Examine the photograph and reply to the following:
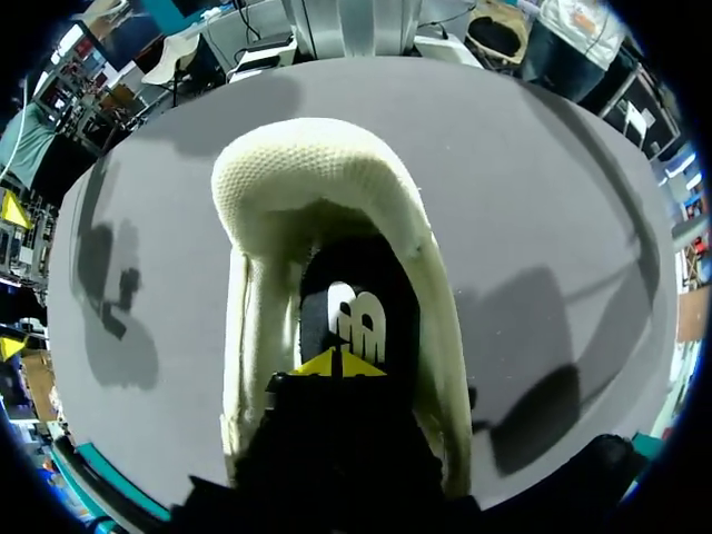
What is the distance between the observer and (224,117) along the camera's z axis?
196 mm

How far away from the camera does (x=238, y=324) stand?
2.94 inches

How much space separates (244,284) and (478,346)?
0.486ft

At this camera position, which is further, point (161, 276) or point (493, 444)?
point (161, 276)

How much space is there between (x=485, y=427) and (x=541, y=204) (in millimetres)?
191

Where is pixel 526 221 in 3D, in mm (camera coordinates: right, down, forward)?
(145, -36, 149)

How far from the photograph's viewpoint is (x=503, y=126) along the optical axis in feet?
0.548

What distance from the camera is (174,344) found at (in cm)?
15.5

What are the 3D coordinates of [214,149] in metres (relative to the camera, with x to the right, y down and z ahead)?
(-0.134, -0.117, 0.187)

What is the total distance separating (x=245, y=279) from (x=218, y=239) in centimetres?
11.7

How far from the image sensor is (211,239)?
168 millimetres

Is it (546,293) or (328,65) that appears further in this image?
(328,65)

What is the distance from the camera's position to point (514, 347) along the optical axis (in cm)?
13.4

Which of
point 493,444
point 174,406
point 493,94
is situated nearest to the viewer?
point 493,444

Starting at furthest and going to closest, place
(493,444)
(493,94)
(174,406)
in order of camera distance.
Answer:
(493,94)
(174,406)
(493,444)

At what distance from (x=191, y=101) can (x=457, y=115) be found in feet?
1.107

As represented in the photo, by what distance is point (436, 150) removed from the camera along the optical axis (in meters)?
0.166

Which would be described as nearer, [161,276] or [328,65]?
[161,276]

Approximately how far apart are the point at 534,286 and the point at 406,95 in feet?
0.676

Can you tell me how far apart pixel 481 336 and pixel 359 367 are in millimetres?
98

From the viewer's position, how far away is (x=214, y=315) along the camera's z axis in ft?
0.514

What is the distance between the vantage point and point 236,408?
6.5 cm

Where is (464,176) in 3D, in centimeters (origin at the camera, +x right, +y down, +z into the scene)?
(9.1, -7.1, 16.0)
